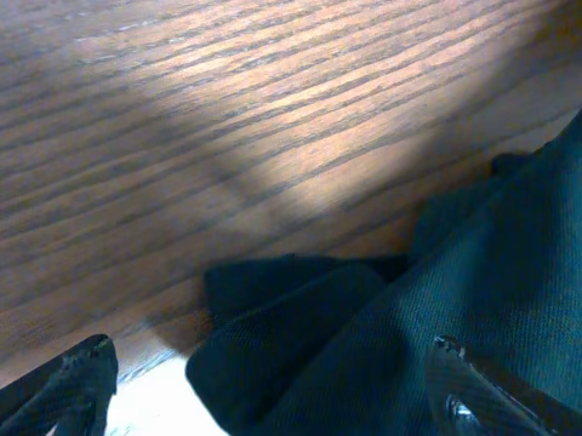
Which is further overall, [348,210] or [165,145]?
[348,210]

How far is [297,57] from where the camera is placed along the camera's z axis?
0.15 m

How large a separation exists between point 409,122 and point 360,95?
26 mm

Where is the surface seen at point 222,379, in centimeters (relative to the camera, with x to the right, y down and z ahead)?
(-2.1, 4.8, 11.6)

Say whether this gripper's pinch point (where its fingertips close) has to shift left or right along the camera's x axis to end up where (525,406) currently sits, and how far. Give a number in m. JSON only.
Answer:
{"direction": "right", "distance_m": 0.043}

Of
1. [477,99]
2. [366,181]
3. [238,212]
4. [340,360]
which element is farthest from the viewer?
[477,99]

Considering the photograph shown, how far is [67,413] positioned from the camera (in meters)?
0.07

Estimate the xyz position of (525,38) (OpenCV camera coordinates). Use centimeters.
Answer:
(12.2, -9.4, 20.9)

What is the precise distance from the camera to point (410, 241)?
0.546 ft

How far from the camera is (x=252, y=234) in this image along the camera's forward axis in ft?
0.46

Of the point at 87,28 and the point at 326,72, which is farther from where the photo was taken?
the point at 326,72

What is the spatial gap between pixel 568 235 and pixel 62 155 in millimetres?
156

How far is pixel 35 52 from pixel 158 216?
2.45 inches

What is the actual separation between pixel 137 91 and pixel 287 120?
54 mm

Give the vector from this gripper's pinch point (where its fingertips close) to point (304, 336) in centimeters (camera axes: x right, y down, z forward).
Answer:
(0.9, 0.4, 3.1)

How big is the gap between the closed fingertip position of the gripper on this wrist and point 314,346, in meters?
0.03

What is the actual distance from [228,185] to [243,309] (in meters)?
0.04

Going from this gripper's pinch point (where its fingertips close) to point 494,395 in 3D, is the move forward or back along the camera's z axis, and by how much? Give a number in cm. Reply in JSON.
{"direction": "back", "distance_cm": 2.3}

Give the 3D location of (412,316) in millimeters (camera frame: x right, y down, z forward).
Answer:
(35, 28, 114)

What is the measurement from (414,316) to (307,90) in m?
0.09

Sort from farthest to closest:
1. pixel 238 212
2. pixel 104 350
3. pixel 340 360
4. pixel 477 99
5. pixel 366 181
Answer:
pixel 477 99 → pixel 366 181 → pixel 238 212 → pixel 340 360 → pixel 104 350

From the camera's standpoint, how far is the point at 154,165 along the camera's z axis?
0.13 m

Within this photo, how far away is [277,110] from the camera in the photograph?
0.15 meters

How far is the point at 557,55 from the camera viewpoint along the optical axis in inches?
8.58

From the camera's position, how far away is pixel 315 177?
152mm

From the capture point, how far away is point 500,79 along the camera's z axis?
0.649ft

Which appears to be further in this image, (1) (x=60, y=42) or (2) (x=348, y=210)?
(2) (x=348, y=210)
